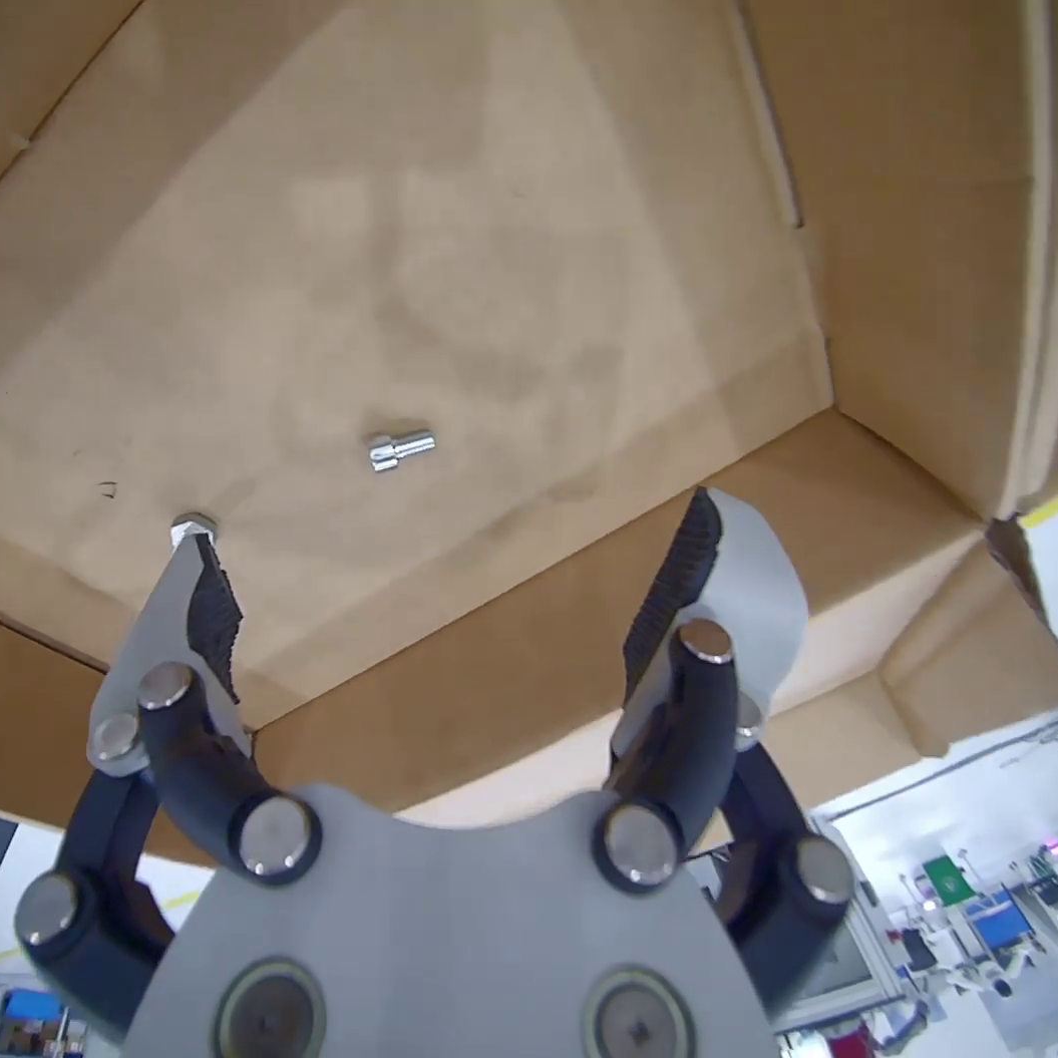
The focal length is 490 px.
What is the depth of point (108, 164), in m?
0.105
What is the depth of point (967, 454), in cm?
12.0
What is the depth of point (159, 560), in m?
0.180
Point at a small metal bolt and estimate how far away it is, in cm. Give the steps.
Pixel: (401, 449)
Endpoints: (369, 457), (435, 443)
Size in pixels = √((435 - 369)² + (457 - 443)²) = 67 px
Physical size ≈ 2.2 cm
Depth = focal length · physical size / size in pixels = 490 · 2.2 / 67 = 16.1 cm
